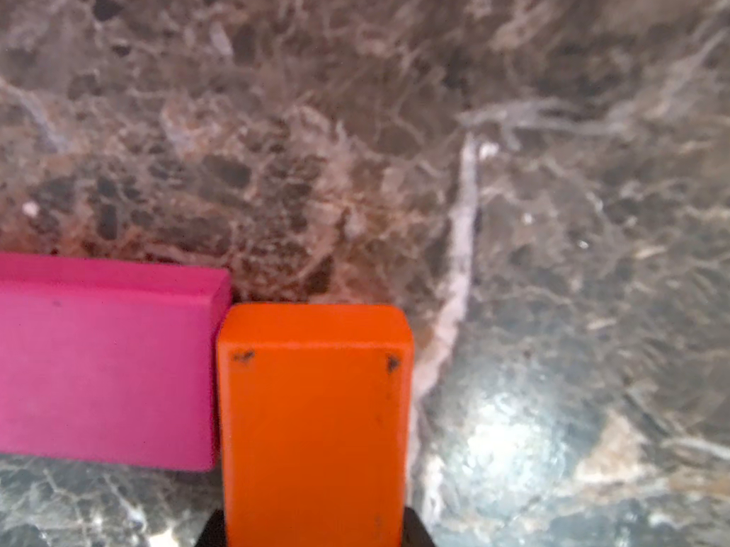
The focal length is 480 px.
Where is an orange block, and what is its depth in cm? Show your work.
Pixel: (316, 366)
Edge pixels: (224, 482), (403, 485)
Size in the image = √((403 − 224)² + (485 − 482)²) = 179 px
Physical size ≈ 2.8 cm
Distance = focal length × physical size ÷ size in the image = 480 × 2.8 ÷ 179 = 7.5 cm
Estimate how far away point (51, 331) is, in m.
0.07
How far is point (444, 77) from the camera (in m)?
0.07
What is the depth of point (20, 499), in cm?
10.0
